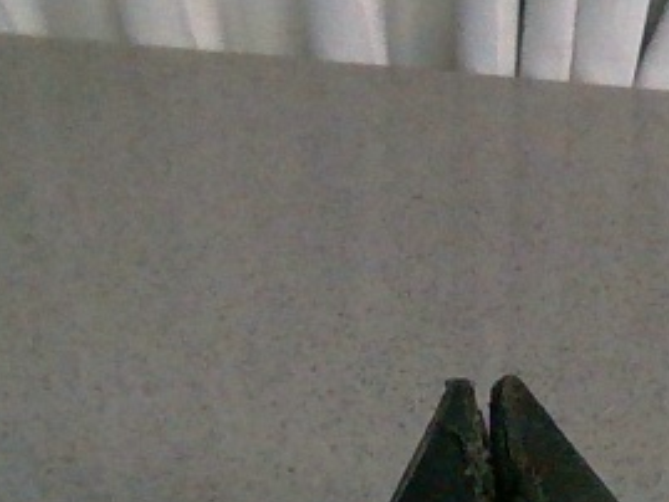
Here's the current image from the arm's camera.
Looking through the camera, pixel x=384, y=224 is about 51.0 cm away.
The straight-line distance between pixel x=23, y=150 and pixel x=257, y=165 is 14.3 cm.
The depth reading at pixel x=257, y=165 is 56.6 cm.
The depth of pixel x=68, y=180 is 56.7 cm.
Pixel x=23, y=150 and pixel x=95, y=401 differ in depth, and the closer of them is pixel x=95, y=401.
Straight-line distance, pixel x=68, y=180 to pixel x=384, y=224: 18.6 cm.
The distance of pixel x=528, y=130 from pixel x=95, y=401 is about 29.2 cm.
